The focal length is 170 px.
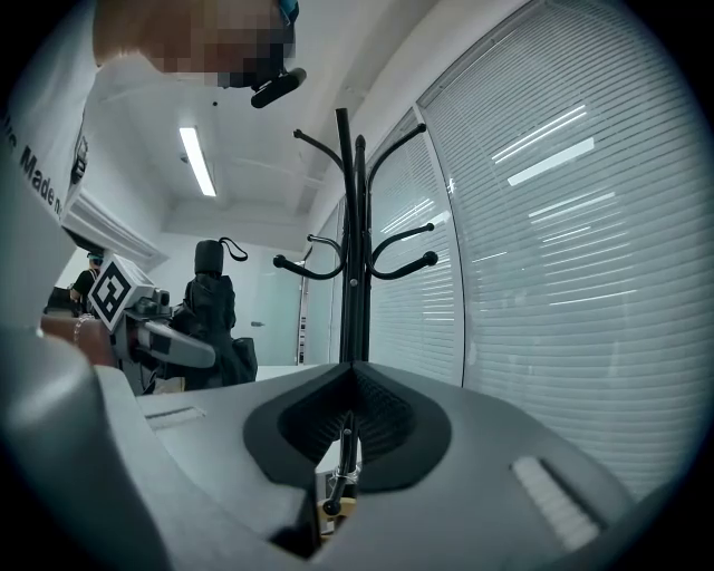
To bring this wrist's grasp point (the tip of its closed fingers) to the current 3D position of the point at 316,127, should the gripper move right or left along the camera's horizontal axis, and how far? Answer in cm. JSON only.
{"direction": "left", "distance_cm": 49.4}

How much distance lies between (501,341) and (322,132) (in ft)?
9.254

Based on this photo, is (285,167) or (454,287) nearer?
(454,287)

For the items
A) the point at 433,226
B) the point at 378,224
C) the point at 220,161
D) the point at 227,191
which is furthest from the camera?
the point at 227,191

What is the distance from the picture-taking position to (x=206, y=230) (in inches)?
105.10

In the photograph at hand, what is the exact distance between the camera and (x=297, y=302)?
3239 mm

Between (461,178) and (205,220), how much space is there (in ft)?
13.833

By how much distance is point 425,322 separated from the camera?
2.002ft

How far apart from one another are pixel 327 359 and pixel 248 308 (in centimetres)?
222.1

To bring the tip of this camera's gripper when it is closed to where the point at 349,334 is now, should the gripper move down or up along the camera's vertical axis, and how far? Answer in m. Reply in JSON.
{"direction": "down", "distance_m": 0.033}

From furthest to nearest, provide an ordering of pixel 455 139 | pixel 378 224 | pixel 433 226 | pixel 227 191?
pixel 227 191 > pixel 378 224 > pixel 455 139 > pixel 433 226

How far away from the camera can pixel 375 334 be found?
88.0cm

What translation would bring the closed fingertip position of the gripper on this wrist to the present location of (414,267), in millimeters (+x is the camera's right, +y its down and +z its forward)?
(96, -76, 146)

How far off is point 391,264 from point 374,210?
43.7 centimetres

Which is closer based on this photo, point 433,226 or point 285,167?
point 433,226

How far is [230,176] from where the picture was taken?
2281 mm

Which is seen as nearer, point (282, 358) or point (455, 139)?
point (455, 139)

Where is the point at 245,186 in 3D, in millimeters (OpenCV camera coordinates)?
(-2091, -1806, 2599)

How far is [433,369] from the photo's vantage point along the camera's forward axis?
541 millimetres

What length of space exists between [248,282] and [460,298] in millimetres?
3356

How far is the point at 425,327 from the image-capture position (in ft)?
1.995

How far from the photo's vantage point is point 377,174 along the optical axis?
1.056 m

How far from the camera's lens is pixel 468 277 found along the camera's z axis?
19.06 inches

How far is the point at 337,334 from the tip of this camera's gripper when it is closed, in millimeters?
1220

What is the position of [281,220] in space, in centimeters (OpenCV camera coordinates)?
(-166.7, -137.9, 344.4)

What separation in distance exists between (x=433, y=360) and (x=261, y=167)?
3.327 meters

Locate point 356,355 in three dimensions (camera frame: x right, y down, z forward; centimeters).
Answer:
(-0.1, 12.2, 26.8)
